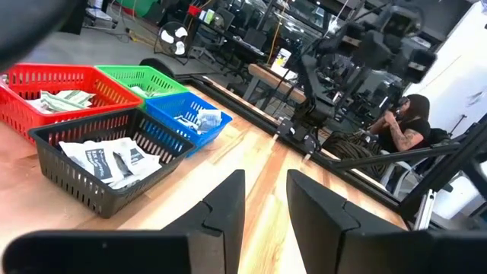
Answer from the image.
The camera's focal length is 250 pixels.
Tell me how far the end effector's fingertips are from the black bin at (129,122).
Answer: 310 mm
